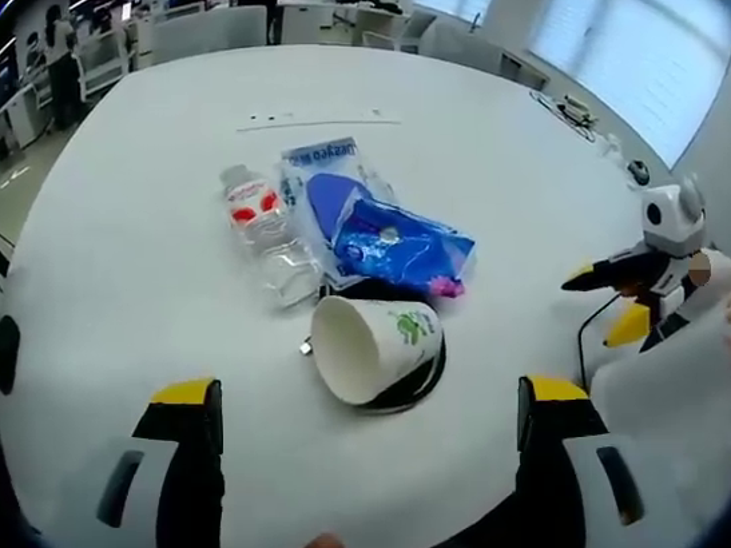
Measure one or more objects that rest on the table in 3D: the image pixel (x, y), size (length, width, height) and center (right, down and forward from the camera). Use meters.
- clear plastic bottle: [286, 265]; [0.157, 0.046, 0.056]; [-0.101, -0.043, 0.252] m

